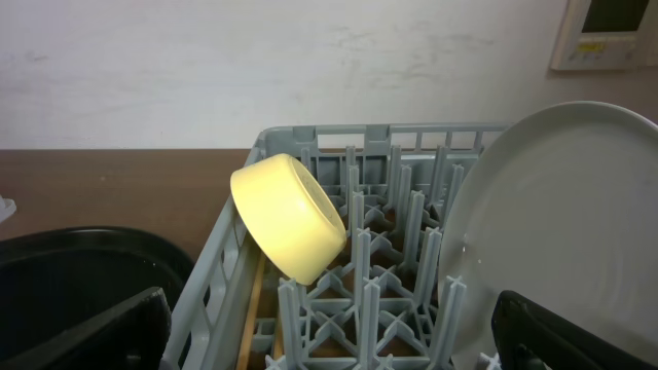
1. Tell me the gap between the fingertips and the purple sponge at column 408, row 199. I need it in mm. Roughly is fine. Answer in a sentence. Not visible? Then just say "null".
null
2. Along the approach axis, how far is the bowl at column 288, row 215 ahead of the jaws (mm)? Roughly is fine. Answer in a sentence. Not visible? Then just say "null".
The forward offset of the bowl at column 288, row 215 from the gripper's fingertips along the approach axis is 137 millimetres.
